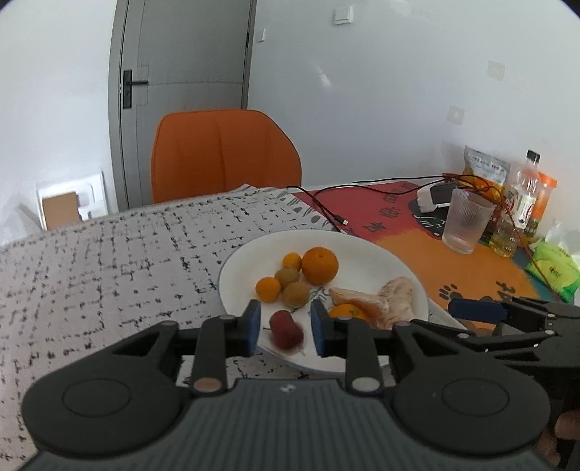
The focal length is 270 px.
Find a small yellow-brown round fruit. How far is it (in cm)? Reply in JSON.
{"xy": [294, 296], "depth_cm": 25.6}
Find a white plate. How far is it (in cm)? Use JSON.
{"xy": [365, 265], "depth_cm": 31.4}
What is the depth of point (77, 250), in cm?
30.7
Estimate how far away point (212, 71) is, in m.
1.386
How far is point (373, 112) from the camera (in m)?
0.868
